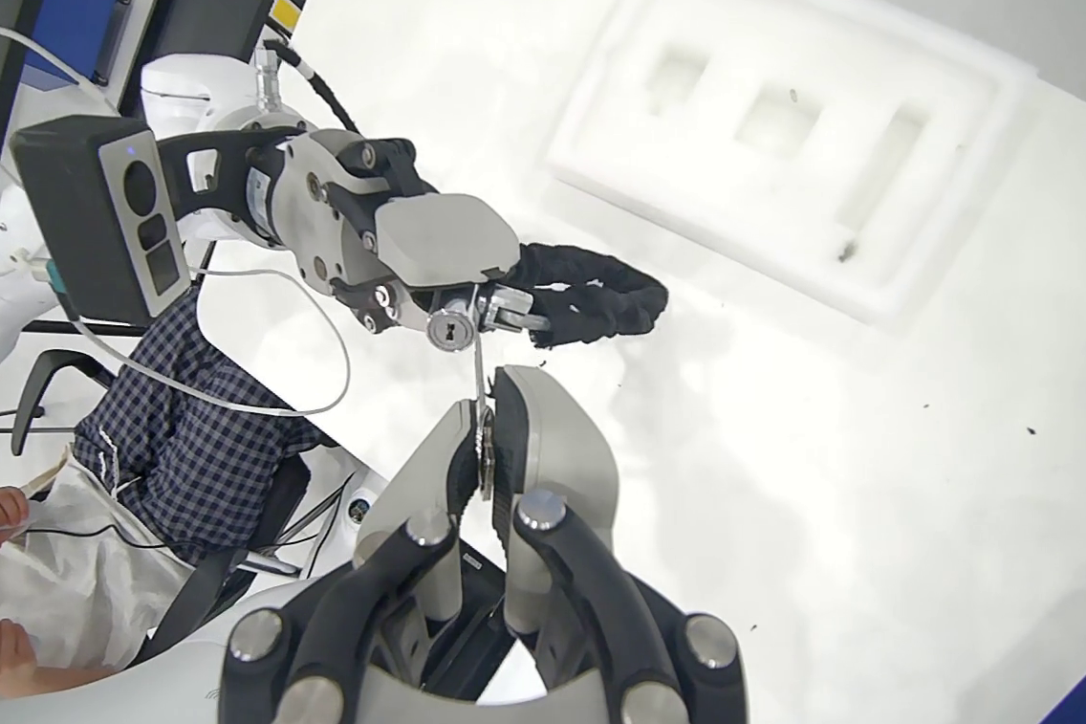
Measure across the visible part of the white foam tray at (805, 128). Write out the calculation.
Real size ≈ 32.4 cm
Edge pixels: (602, 33), (970, 203)
Size in pixels = √((970 − 602)² + (203 − 33)²) = 405 px
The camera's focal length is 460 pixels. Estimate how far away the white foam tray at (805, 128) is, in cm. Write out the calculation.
Depth = focal length × real size ÷ size in pixels = 460 × 32.4 ÷ 405 = 36.8 cm
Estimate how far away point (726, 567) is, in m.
0.41
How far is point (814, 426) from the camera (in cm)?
38.0
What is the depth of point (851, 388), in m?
0.37
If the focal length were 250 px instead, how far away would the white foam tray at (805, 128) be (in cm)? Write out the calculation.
Depth = focal length × real size ÷ size in pixels = 250 × 32.4 ÷ 405 = 20.0 cm
